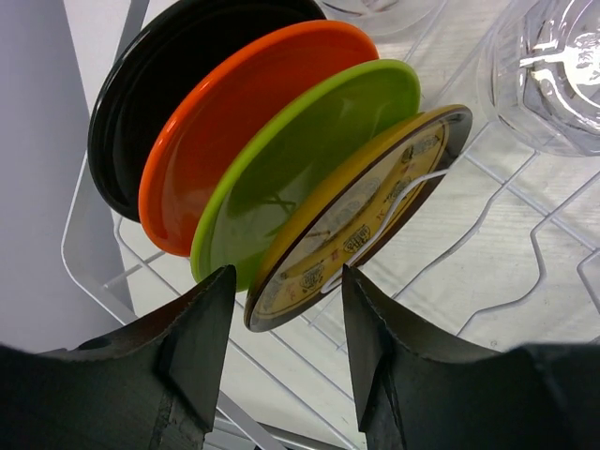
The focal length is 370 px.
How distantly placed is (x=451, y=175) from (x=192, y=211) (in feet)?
0.531

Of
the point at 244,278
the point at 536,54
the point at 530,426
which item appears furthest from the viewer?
the point at 244,278

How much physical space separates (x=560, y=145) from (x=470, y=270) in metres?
0.141

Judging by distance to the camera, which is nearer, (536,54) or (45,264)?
(536,54)

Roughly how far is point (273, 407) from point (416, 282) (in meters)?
0.212

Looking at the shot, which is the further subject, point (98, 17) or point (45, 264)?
point (45, 264)

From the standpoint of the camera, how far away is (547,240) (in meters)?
0.226

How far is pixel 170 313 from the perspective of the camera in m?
0.093

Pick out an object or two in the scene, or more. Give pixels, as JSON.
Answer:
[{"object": "bent wire prong", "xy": [390, 213]}]

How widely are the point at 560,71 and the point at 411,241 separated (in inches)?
6.27

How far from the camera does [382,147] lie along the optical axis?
13.8 cm

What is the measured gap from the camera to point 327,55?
153mm

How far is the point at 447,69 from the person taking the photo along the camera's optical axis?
0.217 m

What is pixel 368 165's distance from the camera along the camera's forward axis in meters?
0.138

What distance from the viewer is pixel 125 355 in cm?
6.2

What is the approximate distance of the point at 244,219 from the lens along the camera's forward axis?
0.536 feet

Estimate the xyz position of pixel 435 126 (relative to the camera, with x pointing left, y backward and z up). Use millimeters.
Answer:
(-55, -156, 44)

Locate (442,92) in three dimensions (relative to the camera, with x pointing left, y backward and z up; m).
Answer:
(-0.082, -0.219, 0.082)
